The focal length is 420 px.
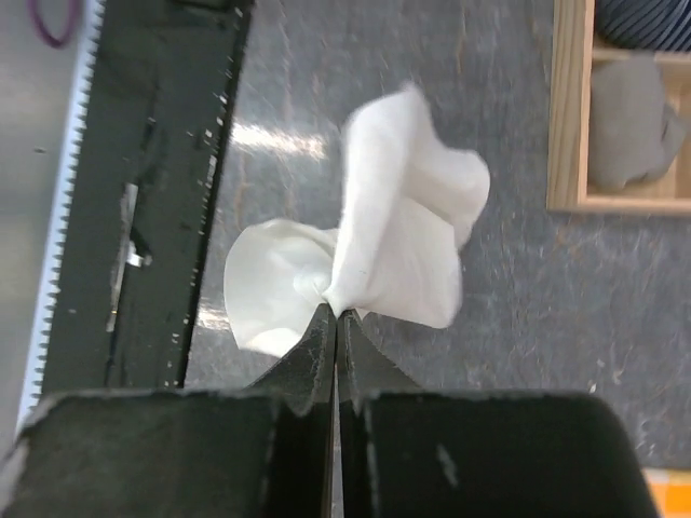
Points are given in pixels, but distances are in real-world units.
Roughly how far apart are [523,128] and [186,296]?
322 mm

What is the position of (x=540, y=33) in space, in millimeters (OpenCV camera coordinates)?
(170, -195, 362)

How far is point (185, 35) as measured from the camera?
0.354 metres

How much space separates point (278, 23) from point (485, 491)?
399 millimetres

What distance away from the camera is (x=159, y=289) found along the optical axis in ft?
1.171

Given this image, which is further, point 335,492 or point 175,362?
point 175,362

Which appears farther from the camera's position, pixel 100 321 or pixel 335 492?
pixel 100 321

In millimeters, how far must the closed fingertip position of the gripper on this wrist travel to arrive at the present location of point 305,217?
221

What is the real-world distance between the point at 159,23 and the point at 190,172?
128mm

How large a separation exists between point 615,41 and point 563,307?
222 mm

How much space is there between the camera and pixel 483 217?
36.2 cm

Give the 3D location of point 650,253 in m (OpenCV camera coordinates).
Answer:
(0.269, -0.006, 0.366)

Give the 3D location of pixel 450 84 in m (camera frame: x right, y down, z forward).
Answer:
(0.092, -0.150, 0.361)

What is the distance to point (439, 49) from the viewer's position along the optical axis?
36.0cm

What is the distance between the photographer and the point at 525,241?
14.31 inches

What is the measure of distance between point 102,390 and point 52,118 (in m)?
0.233

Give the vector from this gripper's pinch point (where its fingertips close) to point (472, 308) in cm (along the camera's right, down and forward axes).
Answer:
(11.3, 2.1, 21.4)

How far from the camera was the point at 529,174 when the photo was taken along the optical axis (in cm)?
36.3

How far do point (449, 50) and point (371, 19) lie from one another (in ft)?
0.234

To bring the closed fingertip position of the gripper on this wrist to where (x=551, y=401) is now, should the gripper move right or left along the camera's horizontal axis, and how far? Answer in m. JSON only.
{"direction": "right", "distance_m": 0.019}

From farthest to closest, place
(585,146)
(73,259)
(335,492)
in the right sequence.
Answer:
(73,259)
(585,146)
(335,492)

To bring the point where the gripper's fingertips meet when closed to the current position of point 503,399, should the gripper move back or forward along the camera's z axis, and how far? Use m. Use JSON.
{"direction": "back", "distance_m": 0.114}

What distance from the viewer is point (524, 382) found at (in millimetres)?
365

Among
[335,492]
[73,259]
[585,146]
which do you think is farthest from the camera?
[73,259]

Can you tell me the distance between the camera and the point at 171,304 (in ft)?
1.173

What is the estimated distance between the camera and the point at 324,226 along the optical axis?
0.361 metres
